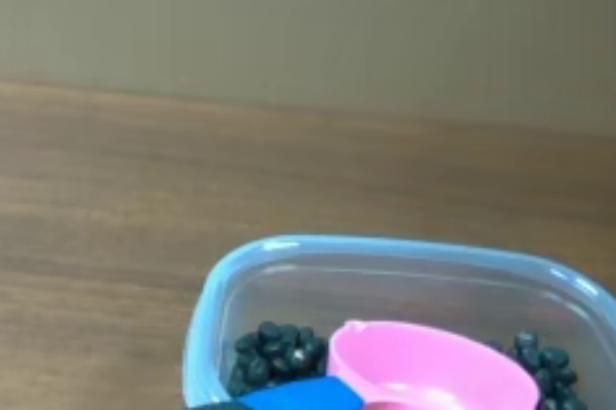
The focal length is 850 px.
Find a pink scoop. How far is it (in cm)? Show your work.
Location: (385, 351)
Endpoints: (331, 374), (535, 403)
Apparent size = √((535 − 331)² + (403 − 374)²) = 206 px
Physical size ≈ 7.3 cm
Distance = focal length × physical size / apparent size = 850 × 7.3 / 206 = 30.1 cm
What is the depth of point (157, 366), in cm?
37.2
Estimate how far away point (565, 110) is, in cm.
64.5
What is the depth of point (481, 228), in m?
0.509
